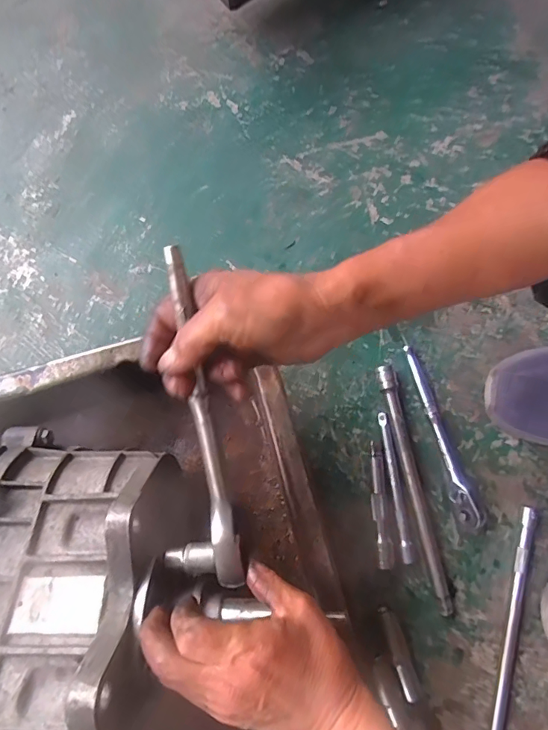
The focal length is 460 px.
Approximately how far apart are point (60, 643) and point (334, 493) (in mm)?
284

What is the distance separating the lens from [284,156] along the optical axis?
21.78 inches

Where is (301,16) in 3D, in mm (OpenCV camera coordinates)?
(36, -447, 589)

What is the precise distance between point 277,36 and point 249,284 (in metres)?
0.483

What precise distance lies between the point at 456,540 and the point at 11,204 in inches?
24.78

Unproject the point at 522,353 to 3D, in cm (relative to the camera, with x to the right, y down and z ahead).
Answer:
(26.6, -1.2, 49.1)

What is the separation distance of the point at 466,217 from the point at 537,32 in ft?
1.593

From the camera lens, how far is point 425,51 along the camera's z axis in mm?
586

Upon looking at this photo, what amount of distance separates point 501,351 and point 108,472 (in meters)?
0.424

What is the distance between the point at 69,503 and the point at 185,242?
31.8 centimetres

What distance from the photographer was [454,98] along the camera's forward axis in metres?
0.568

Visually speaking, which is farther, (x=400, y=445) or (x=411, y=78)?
(x=411, y=78)

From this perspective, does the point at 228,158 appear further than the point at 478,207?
Yes

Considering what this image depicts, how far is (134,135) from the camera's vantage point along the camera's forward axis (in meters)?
0.566

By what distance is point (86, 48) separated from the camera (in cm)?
59.4

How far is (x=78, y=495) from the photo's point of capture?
34.3 cm

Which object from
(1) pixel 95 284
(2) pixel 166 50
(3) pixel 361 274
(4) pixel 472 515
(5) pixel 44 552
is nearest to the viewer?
(3) pixel 361 274

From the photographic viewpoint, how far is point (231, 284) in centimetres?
27.7

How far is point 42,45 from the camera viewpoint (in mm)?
593

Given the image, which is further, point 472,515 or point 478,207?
point 472,515

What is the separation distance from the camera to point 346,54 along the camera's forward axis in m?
0.578

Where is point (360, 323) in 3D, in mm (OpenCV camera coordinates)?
(55, -26, 289)

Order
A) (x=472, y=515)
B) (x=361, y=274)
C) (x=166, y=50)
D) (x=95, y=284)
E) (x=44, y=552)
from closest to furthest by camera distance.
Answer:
(x=361, y=274) → (x=44, y=552) → (x=472, y=515) → (x=95, y=284) → (x=166, y=50)
